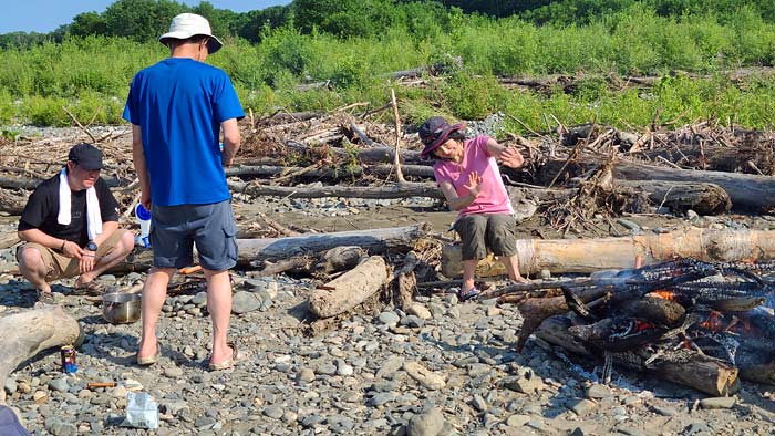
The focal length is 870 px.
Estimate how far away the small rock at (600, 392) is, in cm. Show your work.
Edge pixels: (585, 392), (612, 392)
Physical size ≈ 13.4 cm
Size in pixels = 612 − 585 = 27 px
Distance = focal length × physical size ÷ size in pixels = 870 × 13.4 ÷ 27 = 431.8 cm
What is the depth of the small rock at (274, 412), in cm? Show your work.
Edge pixels: (262, 412), (284, 412)
Physical size ≈ 10.7 cm
Size in pixels = 284 − 262 = 22 px
Distance = focal length × physical size ÷ size in pixels = 870 × 10.7 ÷ 22 = 423.1 cm
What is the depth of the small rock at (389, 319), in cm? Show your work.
Edge pixels: (376, 319), (399, 318)
Physical size ≈ 14.7 cm
Size in pixels = √((399 − 376)² + (319 − 318)²) = 23 px
Distance = focal length × physical size ÷ size in pixels = 870 × 14.7 ÷ 23 = 556.0 cm
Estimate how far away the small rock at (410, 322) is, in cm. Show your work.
Edge pixels: (399, 321), (425, 321)
Physical size ≈ 16.1 cm
Size in pixels = 425 − 399 = 26 px
Distance = focal length × physical size ÷ size in pixels = 870 × 16.1 ÷ 26 = 538.7 cm
